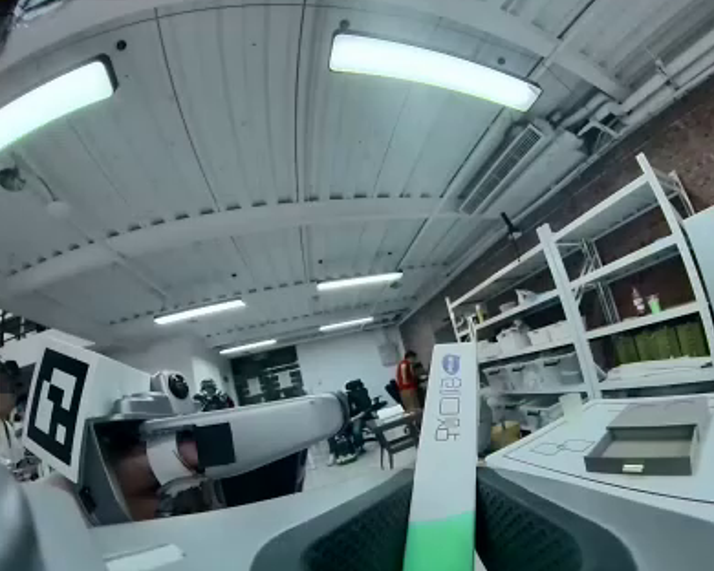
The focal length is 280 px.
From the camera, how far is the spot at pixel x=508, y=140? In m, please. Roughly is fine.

2.1 meters

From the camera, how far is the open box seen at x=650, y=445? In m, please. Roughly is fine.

0.3 meters

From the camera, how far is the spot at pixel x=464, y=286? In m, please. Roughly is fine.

4.3 meters

